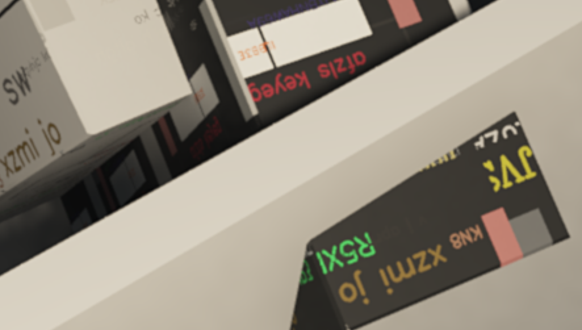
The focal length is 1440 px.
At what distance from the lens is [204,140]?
314mm

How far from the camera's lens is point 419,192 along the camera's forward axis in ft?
0.942

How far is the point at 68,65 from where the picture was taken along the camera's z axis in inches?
11.69

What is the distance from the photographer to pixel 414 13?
29.5 centimetres

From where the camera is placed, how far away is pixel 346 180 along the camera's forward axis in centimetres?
26.9

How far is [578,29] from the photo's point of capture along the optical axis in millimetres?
288

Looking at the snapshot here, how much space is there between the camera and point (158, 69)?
0.308 meters

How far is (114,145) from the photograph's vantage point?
35.7 cm

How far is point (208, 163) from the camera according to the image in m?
0.259
